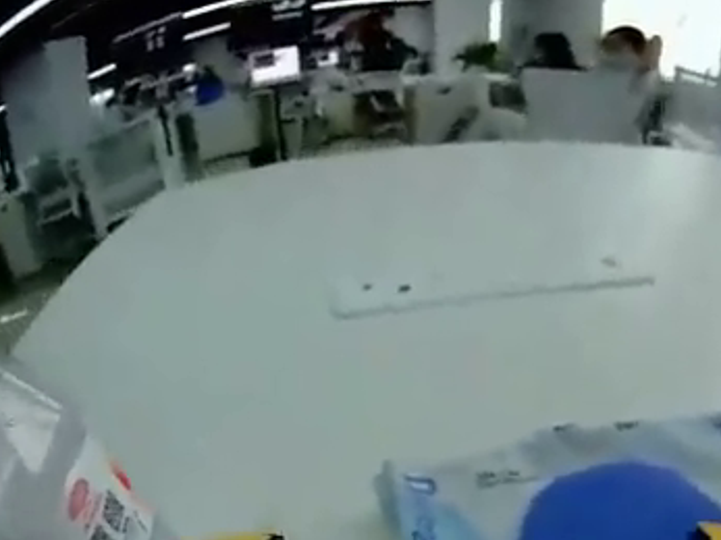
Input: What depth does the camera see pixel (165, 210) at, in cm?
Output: Approximately 76.8 cm.
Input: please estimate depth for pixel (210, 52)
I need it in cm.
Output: Approximately 304.7 cm.
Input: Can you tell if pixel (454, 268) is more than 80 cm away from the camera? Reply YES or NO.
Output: NO.
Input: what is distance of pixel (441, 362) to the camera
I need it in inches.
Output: Approximately 11.3 in.
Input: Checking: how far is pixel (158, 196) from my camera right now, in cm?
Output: Approximately 89.0 cm.
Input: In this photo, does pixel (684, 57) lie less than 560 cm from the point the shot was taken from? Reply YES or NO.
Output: YES.
